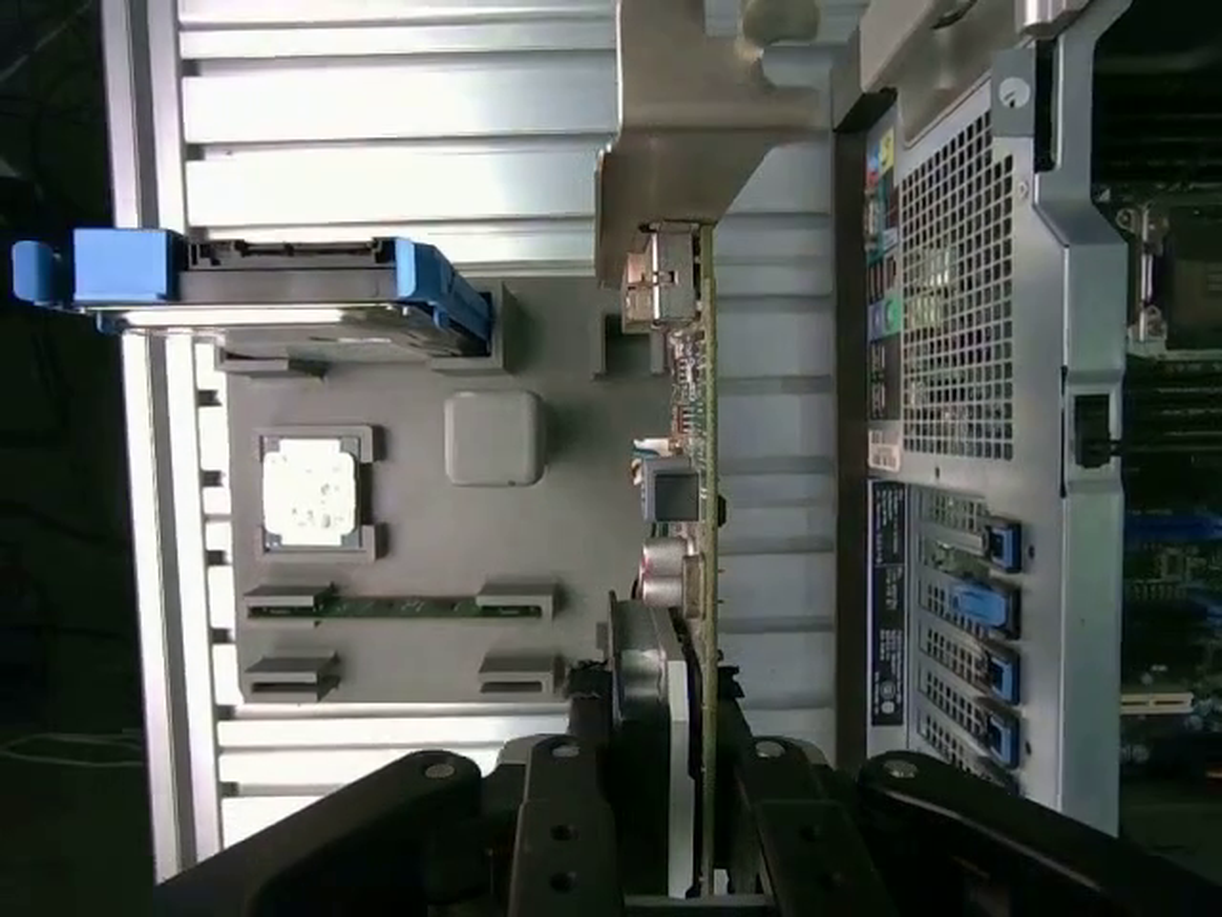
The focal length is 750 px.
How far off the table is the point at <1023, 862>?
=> 27.9 centimetres
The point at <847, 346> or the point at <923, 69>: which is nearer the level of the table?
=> the point at <847, 346>
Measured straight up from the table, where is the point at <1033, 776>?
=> 14.1 centimetres
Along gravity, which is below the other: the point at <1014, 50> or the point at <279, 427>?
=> the point at <279, 427>
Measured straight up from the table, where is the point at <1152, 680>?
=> 0.0 centimetres
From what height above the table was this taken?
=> 36.3 centimetres
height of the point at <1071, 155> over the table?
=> 14.0 centimetres
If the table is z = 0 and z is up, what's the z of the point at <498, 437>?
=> 14.0 centimetres
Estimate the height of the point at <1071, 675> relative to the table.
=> 15.5 centimetres
